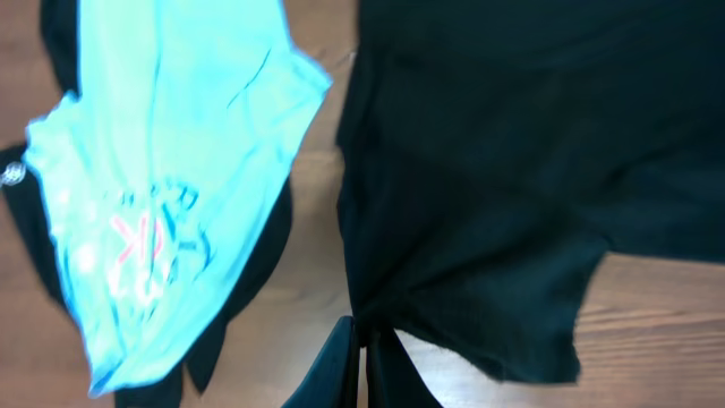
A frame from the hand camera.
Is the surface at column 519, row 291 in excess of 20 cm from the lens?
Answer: yes
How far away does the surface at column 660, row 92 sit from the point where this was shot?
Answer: It's about 40 cm away.
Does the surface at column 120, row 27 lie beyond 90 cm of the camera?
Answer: no
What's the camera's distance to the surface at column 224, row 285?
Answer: About 43 cm.
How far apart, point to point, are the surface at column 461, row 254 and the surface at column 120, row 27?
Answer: It comes to 46 cm.
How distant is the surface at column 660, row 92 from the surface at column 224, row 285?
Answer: Best guess: 54 cm.
